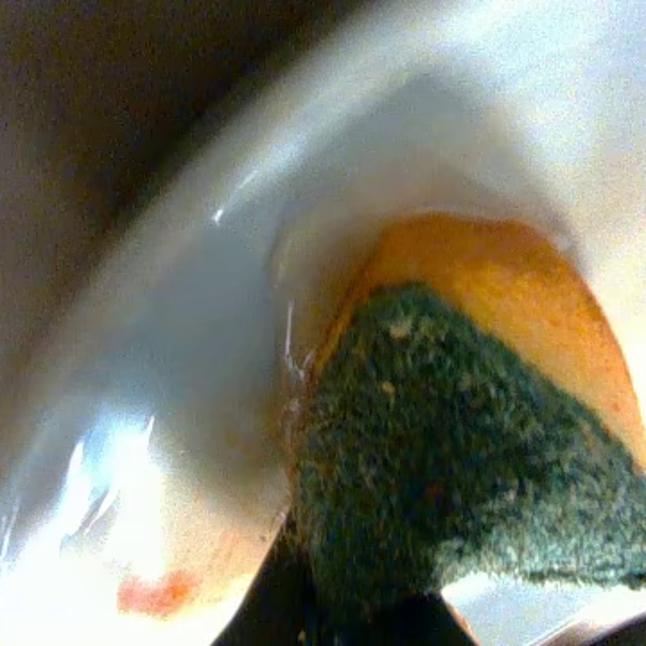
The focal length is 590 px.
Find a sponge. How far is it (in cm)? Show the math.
Pixel: (472, 447)
Edge pixels: (447, 216), (485, 571)
Apparent span = √((485 - 447)² + (571 - 216)²) = 357 px
True span ≈ 4.7 cm
Distance = focal length × true span / apparent span = 590 × 4.7 / 357 = 7.8 cm
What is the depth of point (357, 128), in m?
0.070
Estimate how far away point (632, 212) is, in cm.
10.0
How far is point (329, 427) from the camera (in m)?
0.073
